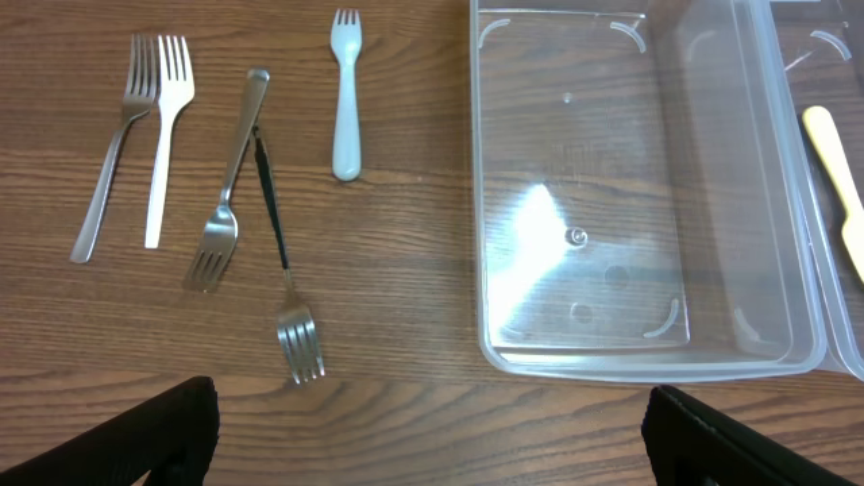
Is the robot hand farther left than the white fork at 176,61?
No
In which direction, left or right, would the metal fork at 142,85 need to slide to be horizontally centred in this wrist-camera image?
Right
